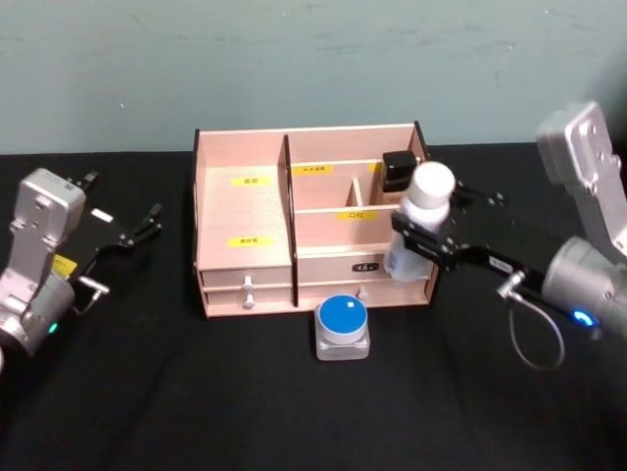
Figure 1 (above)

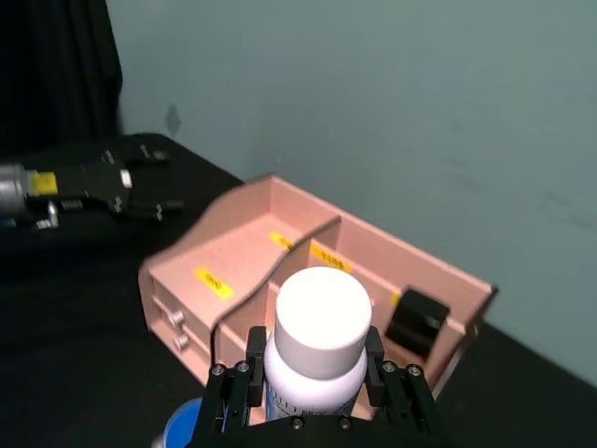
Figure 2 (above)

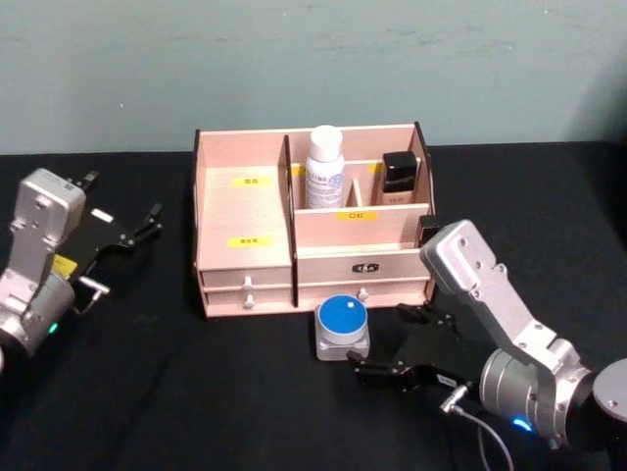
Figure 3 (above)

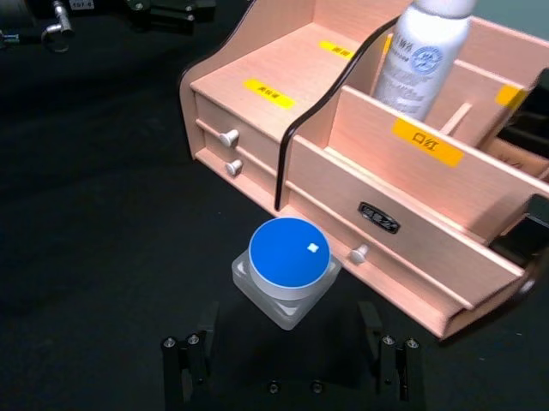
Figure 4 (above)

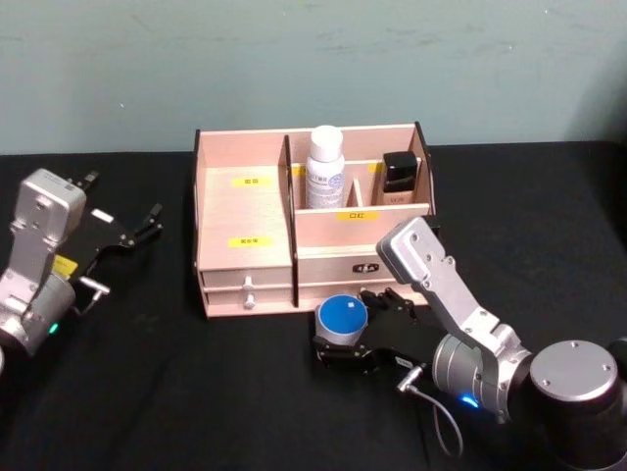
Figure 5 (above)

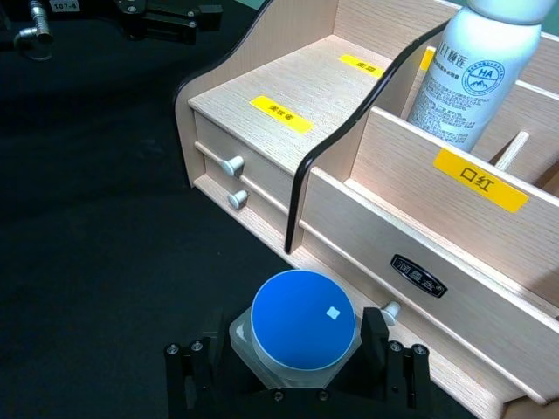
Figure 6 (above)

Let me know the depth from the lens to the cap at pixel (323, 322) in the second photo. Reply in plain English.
The distance between the lens and the cap at pixel (323, 322) in the second photo is 0.125 metres.
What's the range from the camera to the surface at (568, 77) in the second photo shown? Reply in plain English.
Looking through the camera, the surface at (568, 77) in the second photo shown is about 0.345 metres away.
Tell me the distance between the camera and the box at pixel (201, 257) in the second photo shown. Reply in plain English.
The box at pixel (201, 257) in the second photo shown sits 0.392 metres from the camera.
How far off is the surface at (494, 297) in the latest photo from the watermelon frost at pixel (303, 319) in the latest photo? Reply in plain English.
Going straight from the watermelon frost at pixel (303, 319) in the latest photo to the surface at (494, 297) in the latest photo covers 0.088 metres.
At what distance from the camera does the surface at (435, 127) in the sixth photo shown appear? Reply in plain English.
Relative to the camera, the surface at (435, 127) in the sixth photo shown sits at a depth of 0.198 metres.
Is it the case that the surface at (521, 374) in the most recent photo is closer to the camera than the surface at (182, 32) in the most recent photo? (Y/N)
Y.
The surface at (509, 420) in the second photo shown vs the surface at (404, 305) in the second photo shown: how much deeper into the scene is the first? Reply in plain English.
The range offset of the surface at (509, 420) in the second photo shown beyond the surface at (404, 305) in the second photo shown is 0.084 metres.
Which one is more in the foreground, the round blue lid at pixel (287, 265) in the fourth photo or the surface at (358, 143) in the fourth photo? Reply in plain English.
Of the round blue lid at pixel (287, 265) in the fourth photo and the surface at (358, 143) in the fourth photo, the lower depth value goes to the round blue lid at pixel (287, 265) in the fourth photo.
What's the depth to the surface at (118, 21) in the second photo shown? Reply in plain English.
The distance between the lens and the surface at (118, 21) in the second photo shown is 0.846 metres.
